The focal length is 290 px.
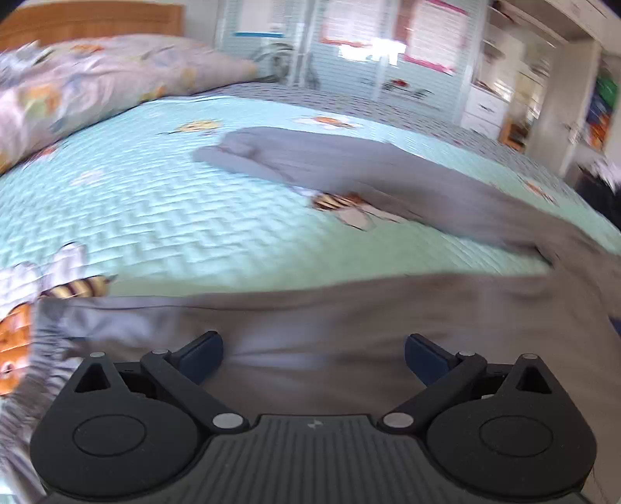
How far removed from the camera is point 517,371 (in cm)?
7.3

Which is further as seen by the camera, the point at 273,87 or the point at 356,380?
the point at 273,87

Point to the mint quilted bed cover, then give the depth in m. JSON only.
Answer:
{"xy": [163, 217], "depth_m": 0.232}

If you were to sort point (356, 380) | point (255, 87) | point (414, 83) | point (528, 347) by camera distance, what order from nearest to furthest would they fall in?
point (356, 380)
point (528, 347)
point (255, 87)
point (414, 83)

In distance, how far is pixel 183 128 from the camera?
0.454m

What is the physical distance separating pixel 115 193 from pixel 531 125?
12.635 ft

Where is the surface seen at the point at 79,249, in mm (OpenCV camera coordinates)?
(-189, -15, 177)

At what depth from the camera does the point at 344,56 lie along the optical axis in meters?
1.822

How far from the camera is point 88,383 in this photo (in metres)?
0.068

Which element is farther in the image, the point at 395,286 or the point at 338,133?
the point at 338,133

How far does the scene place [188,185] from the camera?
11.27 inches

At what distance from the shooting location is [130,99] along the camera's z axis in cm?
54.2

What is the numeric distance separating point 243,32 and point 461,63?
1.772 m

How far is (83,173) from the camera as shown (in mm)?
284

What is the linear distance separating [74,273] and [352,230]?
233mm

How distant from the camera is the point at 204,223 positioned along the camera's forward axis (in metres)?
0.235

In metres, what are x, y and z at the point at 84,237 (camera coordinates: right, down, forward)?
(-0.196, -0.026, 0.190)

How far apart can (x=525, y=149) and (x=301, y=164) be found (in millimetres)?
3626

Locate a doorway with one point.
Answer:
[543,101]
